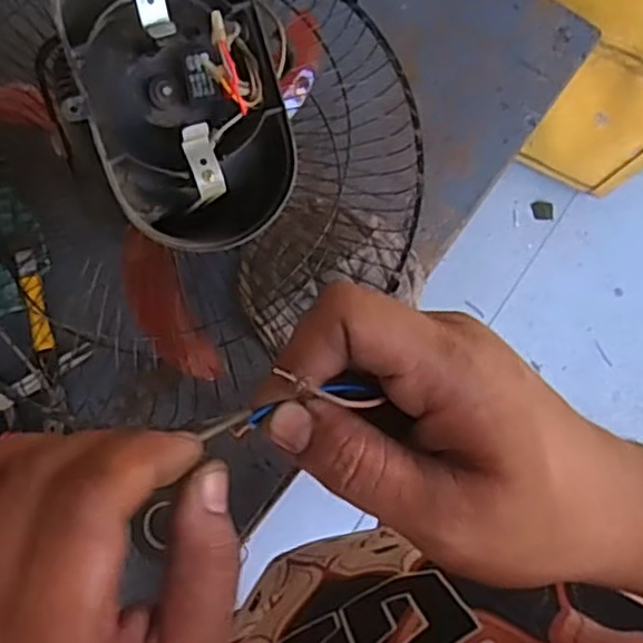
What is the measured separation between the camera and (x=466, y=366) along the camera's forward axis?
222mm

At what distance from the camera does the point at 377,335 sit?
8.75 inches

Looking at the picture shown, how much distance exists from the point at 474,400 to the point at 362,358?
3.5 centimetres

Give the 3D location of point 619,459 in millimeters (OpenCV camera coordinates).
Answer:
(96, 44, 249)

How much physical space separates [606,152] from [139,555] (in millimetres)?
1057

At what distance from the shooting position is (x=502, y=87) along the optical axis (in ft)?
2.689

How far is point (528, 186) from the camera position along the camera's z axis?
150.8 cm

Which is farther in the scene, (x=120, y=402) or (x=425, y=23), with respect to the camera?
(x=425, y=23)

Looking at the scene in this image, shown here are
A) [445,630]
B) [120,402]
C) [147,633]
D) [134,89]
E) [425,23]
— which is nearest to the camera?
[147,633]

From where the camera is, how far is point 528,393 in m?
0.229

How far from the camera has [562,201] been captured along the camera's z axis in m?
1.506

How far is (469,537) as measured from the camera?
0.738 ft

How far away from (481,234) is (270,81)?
3.373 ft

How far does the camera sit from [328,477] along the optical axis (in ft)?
0.756

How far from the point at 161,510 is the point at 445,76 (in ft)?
1.807

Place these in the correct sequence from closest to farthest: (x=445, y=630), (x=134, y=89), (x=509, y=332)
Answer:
1. (x=445, y=630)
2. (x=134, y=89)
3. (x=509, y=332)

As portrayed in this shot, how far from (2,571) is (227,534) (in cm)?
6.7

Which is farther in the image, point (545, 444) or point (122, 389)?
point (122, 389)

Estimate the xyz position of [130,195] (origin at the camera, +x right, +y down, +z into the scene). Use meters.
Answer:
(-0.130, -0.086, 0.481)

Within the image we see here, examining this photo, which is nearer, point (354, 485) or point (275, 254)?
point (354, 485)

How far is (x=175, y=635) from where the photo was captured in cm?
22.4

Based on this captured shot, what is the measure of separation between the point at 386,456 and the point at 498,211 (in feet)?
4.312

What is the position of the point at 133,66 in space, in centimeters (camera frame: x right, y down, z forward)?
(-12.7, -17.2, 47.1)
